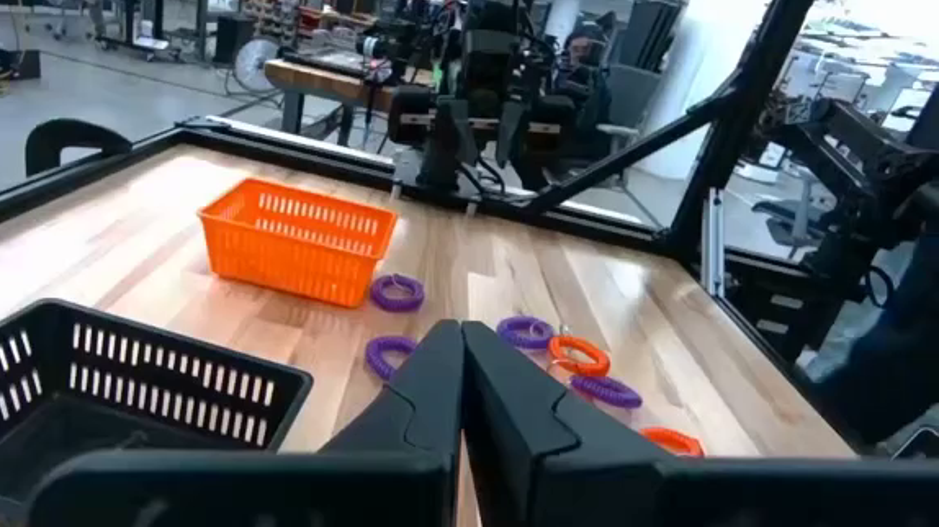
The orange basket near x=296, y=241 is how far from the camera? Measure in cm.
Approximately 41.8 cm.
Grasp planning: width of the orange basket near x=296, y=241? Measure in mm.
Approximately 142 mm.
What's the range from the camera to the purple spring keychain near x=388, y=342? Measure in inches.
Approximately 16.0 in.
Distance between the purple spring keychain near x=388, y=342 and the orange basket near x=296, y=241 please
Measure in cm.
Approximately 10.7 cm.
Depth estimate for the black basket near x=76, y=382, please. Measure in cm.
Approximately 29.3 cm.
